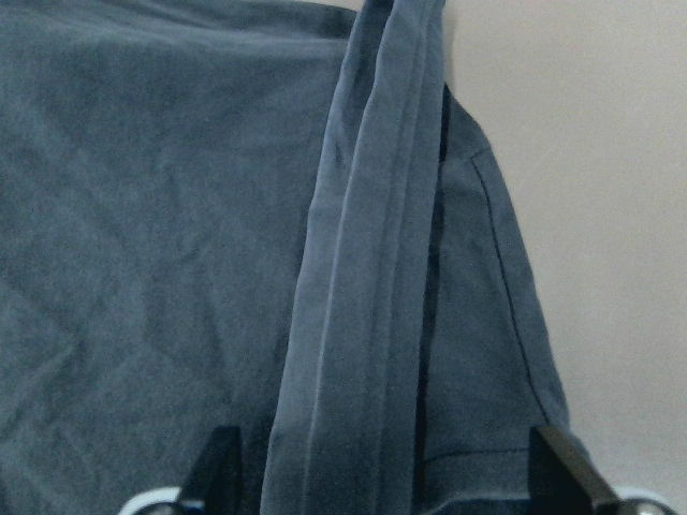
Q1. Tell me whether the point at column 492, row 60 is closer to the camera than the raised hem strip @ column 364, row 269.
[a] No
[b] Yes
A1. [a]

